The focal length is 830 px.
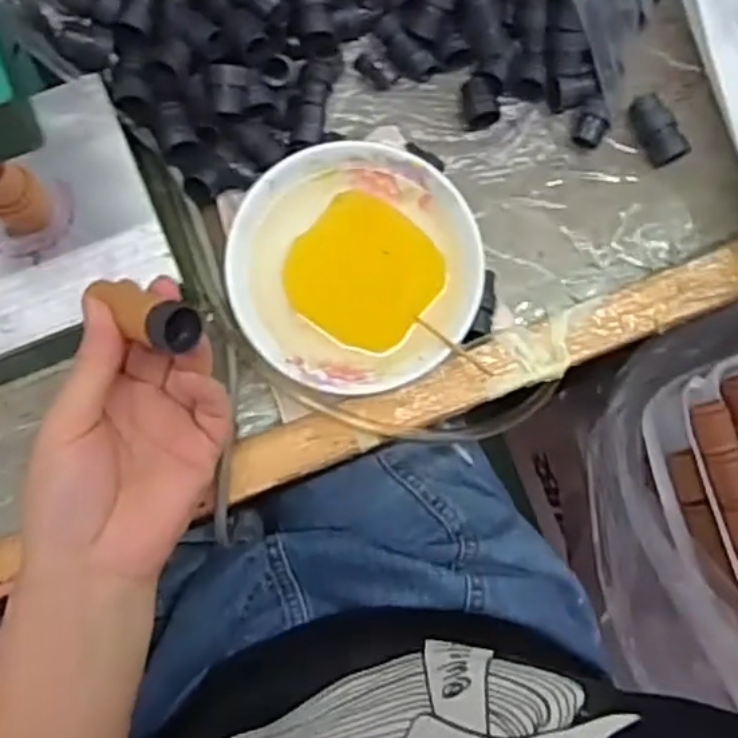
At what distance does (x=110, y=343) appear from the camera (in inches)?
13.26

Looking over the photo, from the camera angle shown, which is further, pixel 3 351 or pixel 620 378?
pixel 620 378

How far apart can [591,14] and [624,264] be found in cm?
13.8

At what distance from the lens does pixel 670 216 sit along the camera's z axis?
0.487m

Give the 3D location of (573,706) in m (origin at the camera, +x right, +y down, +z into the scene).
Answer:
(0.071, 0.117, 0.288)

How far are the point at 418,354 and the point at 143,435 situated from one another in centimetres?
15.0

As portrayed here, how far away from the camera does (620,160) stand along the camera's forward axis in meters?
0.491

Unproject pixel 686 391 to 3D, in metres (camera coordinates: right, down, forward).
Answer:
(0.223, 0.016, 0.584)

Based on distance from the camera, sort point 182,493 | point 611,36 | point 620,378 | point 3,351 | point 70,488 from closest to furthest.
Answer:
point 70,488 → point 182,493 → point 3,351 → point 611,36 → point 620,378

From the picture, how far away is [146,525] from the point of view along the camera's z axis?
13.90 inches

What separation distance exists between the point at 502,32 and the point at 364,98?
0.086 meters

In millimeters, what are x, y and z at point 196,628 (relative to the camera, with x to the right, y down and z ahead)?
(-101, 152, 482)

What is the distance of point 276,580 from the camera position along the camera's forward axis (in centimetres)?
51.8

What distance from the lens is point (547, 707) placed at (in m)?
0.293

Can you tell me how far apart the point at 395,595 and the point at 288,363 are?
166 millimetres

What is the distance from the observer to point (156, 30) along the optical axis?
435 mm

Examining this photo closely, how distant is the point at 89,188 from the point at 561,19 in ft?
0.916

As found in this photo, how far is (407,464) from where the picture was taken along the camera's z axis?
0.525 meters

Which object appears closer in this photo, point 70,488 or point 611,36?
point 70,488

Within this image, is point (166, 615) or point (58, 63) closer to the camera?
point (58, 63)

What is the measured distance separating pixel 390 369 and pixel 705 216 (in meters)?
0.210

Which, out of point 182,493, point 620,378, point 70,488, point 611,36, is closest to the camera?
point 70,488

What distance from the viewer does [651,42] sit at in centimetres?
50.3
